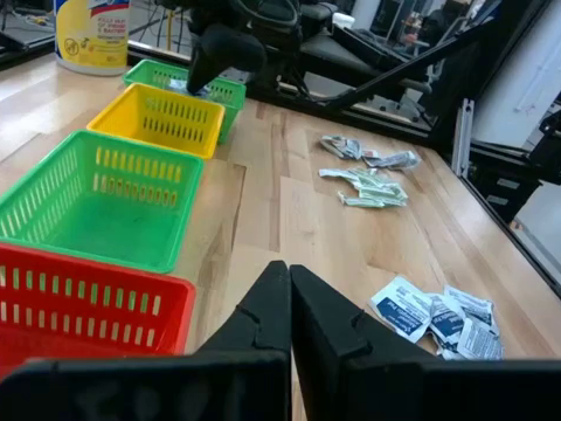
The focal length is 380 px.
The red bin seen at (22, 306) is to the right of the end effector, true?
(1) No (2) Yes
1

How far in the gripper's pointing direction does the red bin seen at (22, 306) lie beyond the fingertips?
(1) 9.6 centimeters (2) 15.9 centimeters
1

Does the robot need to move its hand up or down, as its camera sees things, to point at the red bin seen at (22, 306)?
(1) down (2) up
1

